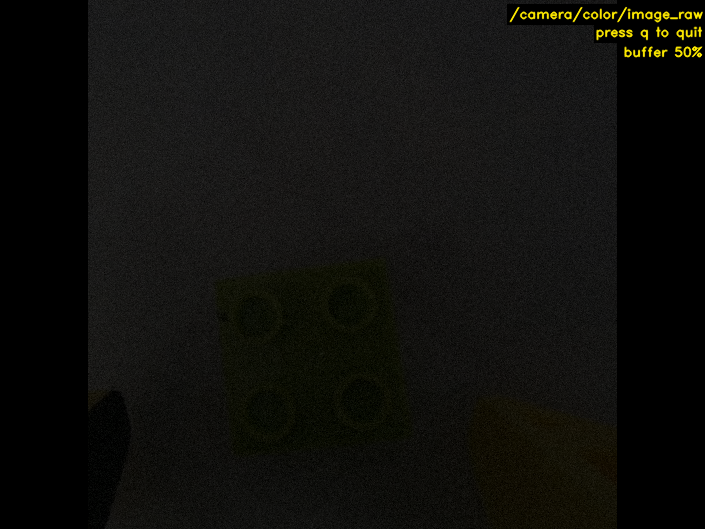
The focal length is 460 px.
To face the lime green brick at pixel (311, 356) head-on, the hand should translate 0.2 cm to the right and 2.0 cm up.
